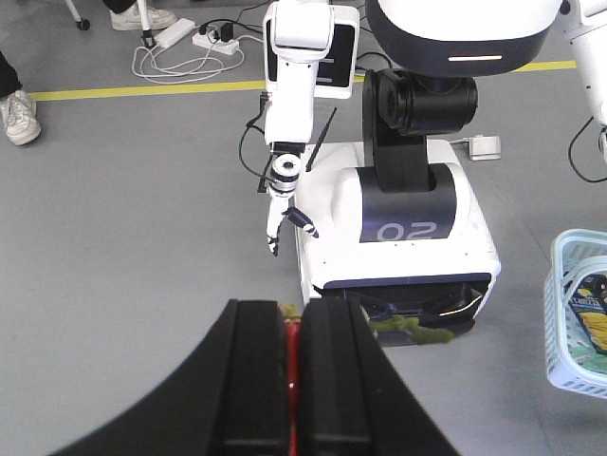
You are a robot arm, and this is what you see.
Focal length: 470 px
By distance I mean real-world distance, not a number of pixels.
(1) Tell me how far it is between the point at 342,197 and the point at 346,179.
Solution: About 4.2 cm, straight-line.
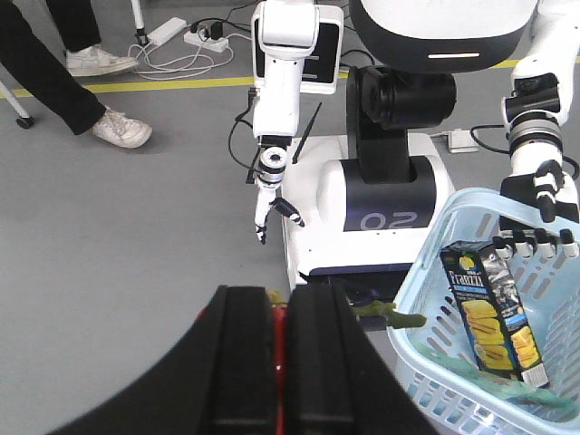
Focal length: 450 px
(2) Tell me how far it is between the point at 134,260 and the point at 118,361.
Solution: About 31.5 cm, straight-line.
